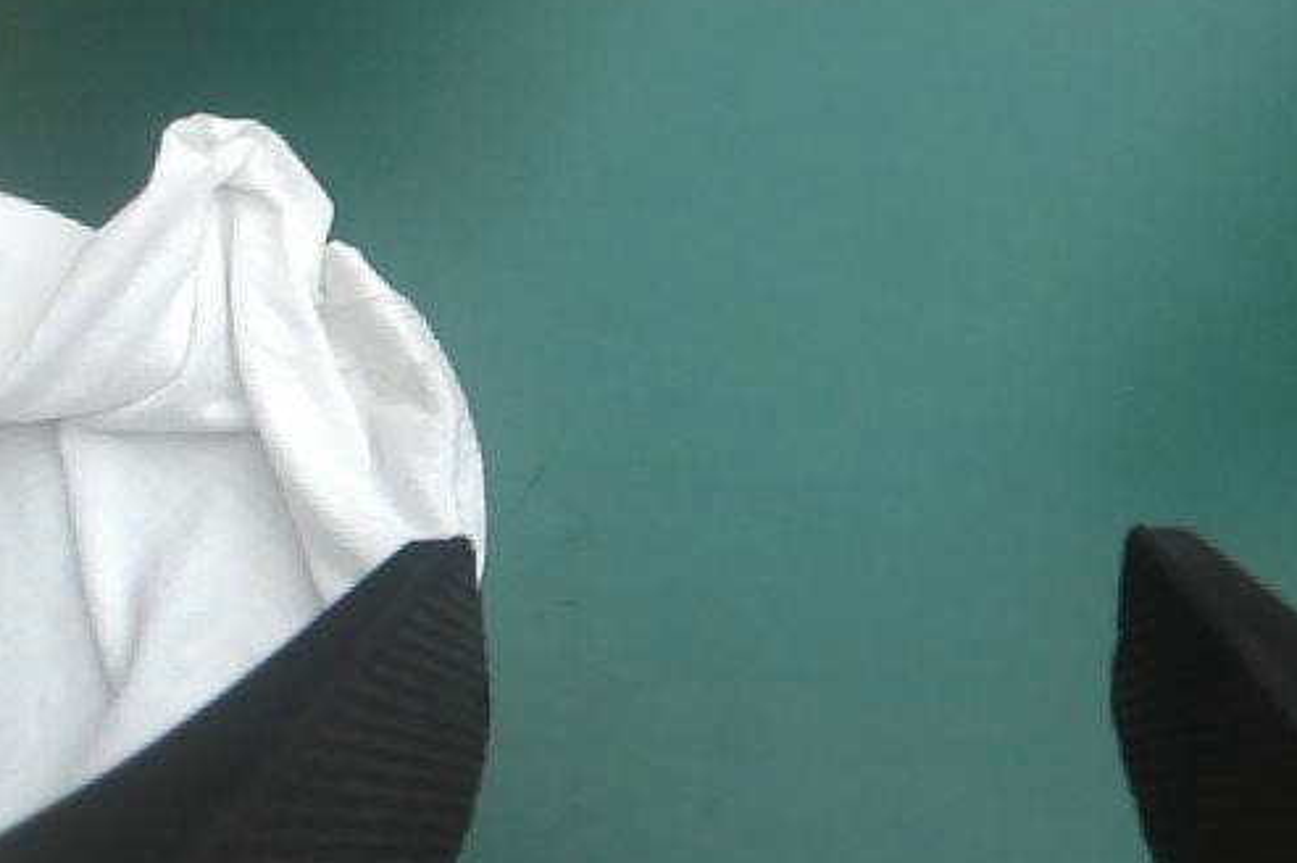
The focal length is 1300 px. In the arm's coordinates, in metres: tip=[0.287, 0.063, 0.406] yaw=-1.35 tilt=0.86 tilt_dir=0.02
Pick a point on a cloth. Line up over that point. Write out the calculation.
Cloth: pixel (201, 422)
Spot straight below the gripper: (515, 856)
Offset right in the picture ≈ -0.115 m
Offset up in the picture ≈ 0.122 m
Picture right, in the arm's axes = (cos(yaw), sin(yaw)) = (cos(-1.35), sin(-1.35)) = (0.219, -0.976)
Picture up, in the arm's axes = (-sin(yaw), cos(yaw)) = (0.976, 0.219)
Move = offset right × picture right + offset up × picture up = -0.115 × (0.219, -0.976) + 0.122 × (0.976, 0.219) = (0.094, 0.139) m
Goal = tip + move = (0.287, 0.063) + (0.094, 0.139) = (0.381, 0.202) m
Distance to move = √(0.094² + 0.139²) = 0.168 m
Lined up already (within 0.02 m)? 0.168 ≥ 0.02, so no
